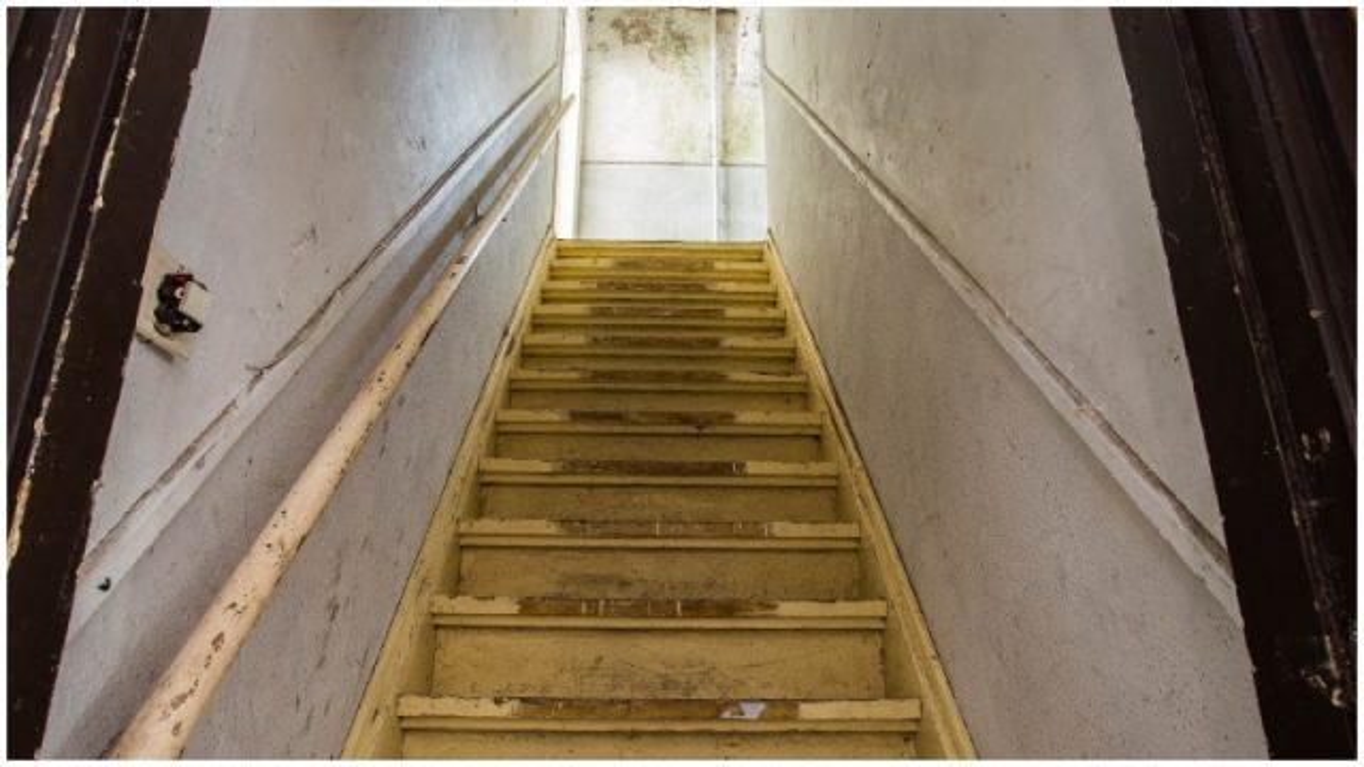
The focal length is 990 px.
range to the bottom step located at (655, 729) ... 1.619 meters
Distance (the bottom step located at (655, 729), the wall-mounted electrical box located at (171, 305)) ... 1.041 meters
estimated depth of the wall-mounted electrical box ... 0.920 meters
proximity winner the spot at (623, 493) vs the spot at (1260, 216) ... the spot at (1260, 216)
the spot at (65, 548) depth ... 0.746 meters
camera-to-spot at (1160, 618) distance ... 0.972 meters
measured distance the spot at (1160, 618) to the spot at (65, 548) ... 0.969 meters
